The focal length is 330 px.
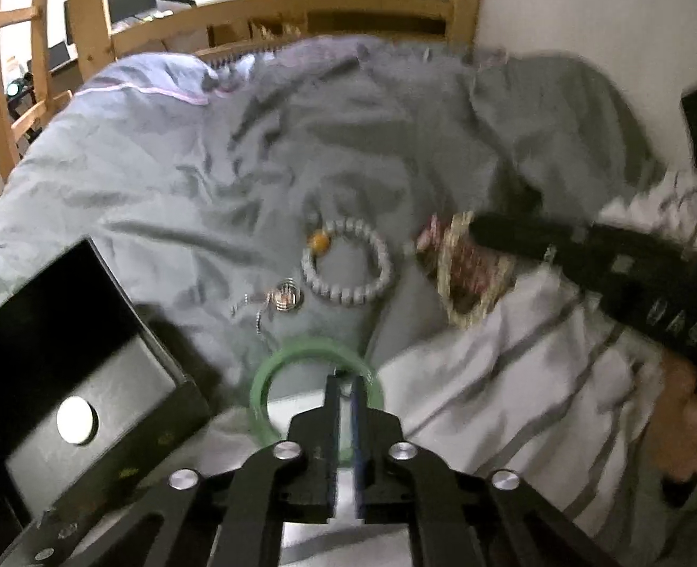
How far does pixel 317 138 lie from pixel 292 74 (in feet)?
0.615

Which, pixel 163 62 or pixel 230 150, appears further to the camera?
pixel 163 62

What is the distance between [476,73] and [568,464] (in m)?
0.541

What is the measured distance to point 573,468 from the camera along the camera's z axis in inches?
4.77

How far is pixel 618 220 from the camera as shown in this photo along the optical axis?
0.211m

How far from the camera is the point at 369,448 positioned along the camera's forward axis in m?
0.080

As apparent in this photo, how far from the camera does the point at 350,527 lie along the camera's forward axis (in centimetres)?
11.7

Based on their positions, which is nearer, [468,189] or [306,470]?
[306,470]

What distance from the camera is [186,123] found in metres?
0.368

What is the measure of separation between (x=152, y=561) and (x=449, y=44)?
90.7cm

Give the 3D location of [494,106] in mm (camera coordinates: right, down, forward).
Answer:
(194, -240, 362)

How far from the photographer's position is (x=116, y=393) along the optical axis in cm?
15.6

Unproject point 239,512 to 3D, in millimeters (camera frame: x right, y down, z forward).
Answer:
(-22, 46, 52)

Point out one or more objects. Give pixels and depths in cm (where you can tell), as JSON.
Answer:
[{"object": "green bangle", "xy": [291, 352]}, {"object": "bed", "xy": [164, 180], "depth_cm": 27.9}, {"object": "open black box", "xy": [83, 361], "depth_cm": 16.1}]

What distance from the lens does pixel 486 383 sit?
6.85 inches

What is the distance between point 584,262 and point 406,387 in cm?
12.1

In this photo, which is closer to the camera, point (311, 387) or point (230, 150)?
point (311, 387)

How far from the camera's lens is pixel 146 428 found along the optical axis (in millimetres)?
107
